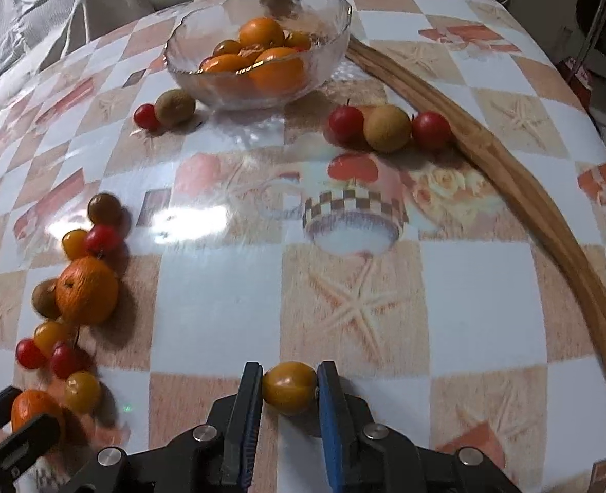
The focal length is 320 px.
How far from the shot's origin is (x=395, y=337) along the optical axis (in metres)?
0.128

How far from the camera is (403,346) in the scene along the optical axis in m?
0.126

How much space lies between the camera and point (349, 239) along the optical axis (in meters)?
0.149

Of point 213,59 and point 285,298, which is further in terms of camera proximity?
point 213,59

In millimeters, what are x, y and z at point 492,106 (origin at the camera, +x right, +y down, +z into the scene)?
(133, -104, 179)

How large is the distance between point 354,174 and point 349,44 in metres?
0.124

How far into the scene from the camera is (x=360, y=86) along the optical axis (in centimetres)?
19.4

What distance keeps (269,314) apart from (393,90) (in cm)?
16.5

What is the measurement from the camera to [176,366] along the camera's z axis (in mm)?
133

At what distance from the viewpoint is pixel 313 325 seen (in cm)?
13.4

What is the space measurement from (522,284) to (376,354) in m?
0.084

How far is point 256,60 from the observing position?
172mm

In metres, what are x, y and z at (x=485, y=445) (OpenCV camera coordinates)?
(0.083, 0.084, 0.102)

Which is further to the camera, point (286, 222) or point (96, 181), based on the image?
point (96, 181)

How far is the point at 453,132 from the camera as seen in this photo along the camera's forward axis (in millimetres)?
156

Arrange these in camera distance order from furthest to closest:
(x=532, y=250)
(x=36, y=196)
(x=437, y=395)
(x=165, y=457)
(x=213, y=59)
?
(x=36, y=196) → (x=213, y=59) → (x=532, y=250) → (x=437, y=395) → (x=165, y=457)

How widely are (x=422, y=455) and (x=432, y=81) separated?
0.224 metres

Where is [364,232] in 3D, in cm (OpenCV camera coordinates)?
(2.9, -0.7, 14.9)

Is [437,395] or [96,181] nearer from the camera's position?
[437,395]

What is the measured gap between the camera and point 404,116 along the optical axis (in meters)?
0.150

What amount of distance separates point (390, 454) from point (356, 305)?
79 mm

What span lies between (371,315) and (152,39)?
0.365 meters

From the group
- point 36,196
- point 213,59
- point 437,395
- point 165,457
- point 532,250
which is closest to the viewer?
point 165,457
